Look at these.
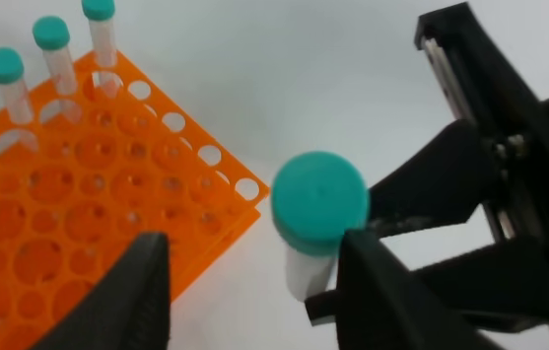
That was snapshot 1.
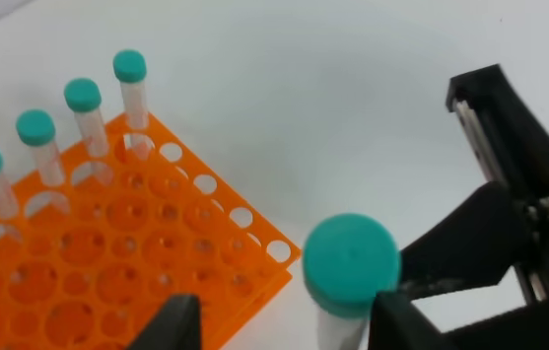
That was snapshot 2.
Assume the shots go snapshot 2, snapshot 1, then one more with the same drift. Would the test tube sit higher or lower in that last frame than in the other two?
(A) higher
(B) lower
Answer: (A)
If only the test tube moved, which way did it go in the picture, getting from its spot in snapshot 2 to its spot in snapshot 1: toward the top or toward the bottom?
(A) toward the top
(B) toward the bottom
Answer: (A)
